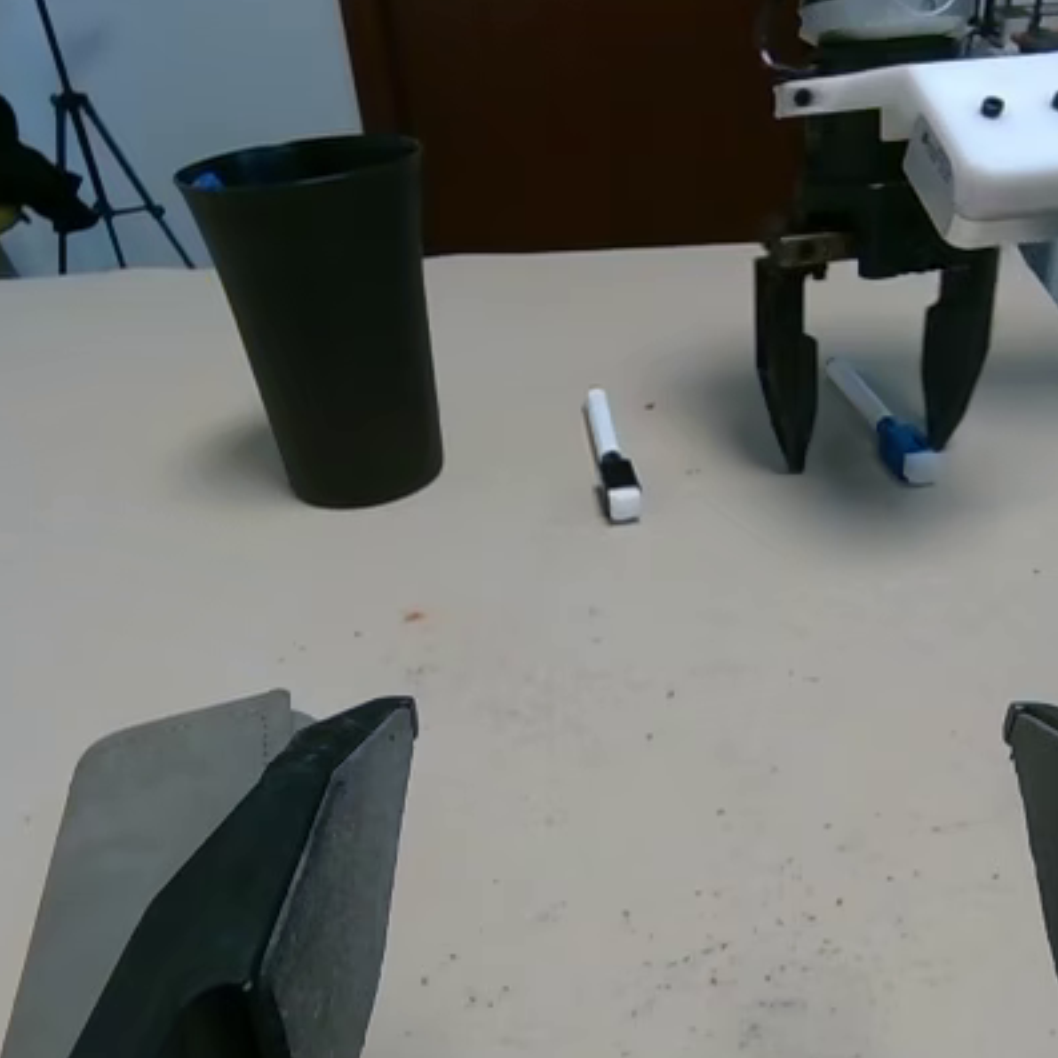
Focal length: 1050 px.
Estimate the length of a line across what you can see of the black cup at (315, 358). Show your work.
Real span: about 13.0 cm
Edges: (296, 143), (329, 504)
Apparent span = sqrt((329 - 296)^2 + (504 - 143)^2) = 363 px
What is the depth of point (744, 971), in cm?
20.3
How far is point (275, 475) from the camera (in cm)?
40.9
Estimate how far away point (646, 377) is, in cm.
46.1
